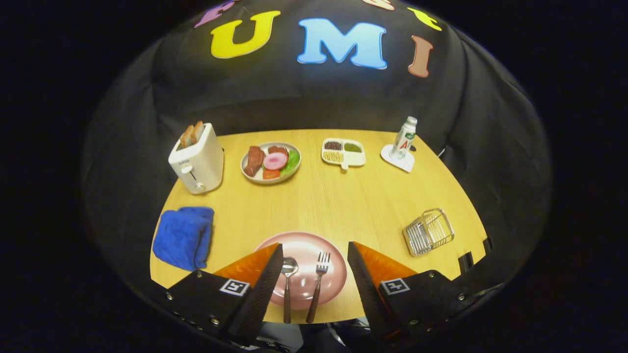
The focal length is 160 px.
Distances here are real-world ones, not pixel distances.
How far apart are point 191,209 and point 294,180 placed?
325 mm

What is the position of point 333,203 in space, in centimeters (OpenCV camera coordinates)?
(4.2, 6.5, 43.3)

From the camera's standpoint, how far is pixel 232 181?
1.575 ft

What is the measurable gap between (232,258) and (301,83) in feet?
2.34

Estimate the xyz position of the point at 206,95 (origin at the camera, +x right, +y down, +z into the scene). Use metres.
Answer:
(-0.498, -0.448, 0.485)

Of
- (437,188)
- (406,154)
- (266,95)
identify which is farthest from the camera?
(406,154)

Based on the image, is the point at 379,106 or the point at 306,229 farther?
the point at 379,106

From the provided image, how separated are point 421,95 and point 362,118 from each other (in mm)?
362

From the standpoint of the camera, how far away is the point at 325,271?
0.938 feet

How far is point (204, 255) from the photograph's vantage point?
0.26 metres

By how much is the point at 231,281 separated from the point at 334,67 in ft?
2.39

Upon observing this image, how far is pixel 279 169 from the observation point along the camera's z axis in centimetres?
49.3

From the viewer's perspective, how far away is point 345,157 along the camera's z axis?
0.57m

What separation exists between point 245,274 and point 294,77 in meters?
0.69

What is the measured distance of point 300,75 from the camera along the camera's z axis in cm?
49.9

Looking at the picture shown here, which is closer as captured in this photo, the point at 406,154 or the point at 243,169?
the point at 243,169

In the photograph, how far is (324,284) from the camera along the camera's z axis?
10.40 inches

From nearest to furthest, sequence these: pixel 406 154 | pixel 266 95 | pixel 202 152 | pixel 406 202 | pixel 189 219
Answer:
pixel 189 219 → pixel 202 152 → pixel 406 202 → pixel 266 95 → pixel 406 154

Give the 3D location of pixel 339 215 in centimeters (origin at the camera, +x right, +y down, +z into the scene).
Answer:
(5.5, 9.7, 40.3)

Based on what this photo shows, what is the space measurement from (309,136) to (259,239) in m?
0.54

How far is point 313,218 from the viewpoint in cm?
39.5

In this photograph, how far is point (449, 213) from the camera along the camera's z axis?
1.338ft

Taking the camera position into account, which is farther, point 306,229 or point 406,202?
point 406,202
